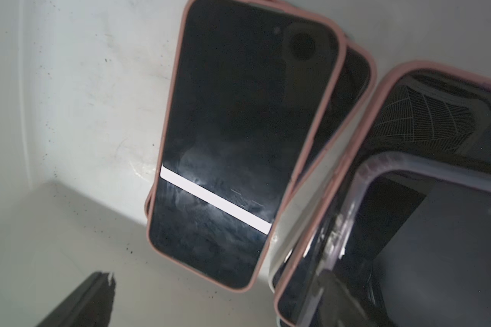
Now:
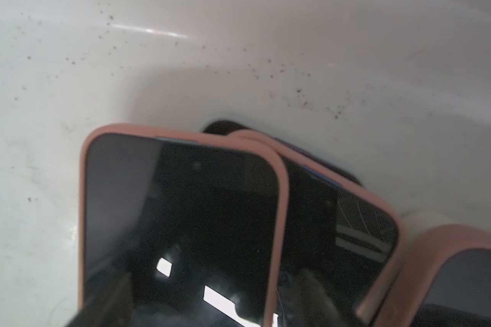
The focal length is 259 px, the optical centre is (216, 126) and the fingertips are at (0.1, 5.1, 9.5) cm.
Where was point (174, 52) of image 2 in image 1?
out of view
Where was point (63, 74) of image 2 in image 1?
out of view
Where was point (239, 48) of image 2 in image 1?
out of view
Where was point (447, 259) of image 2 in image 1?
[401, 76]
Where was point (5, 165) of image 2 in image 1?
[91, 33]
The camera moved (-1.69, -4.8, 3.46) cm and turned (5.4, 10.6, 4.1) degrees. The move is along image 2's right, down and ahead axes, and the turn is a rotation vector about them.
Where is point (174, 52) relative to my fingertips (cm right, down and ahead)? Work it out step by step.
Match in image 1: out of view, so can't triangulate
Depth by eye ≈ 9.9 cm
Right of the camera ≈ -1.6 cm
Down from the camera ≈ -2.6 cm
Offset = (right, down, depth) - fingertips = (-1.6, -2.6, 9.9) - (0.1, 5.1, 9.5) = (-1.7, -7.7, 0.4) cm
Is that point where the fingertips would close? no
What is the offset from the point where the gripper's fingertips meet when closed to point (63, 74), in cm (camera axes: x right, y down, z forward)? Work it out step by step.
Match in image 1: out of view, so can't triangulate
Depth by eye ≈ 10.3 cm
Right of the camera ≈ -6.1 cm
Down from the camera ≈ -1.9 cm
Offset = (right, down, depth) - fingertips = (-6.1, -1.9, 10.3) - (0.1, 5.1, 9.5) = (-6.2, -7.0, 0.8) cm
Is that point where the fingertips would close? no
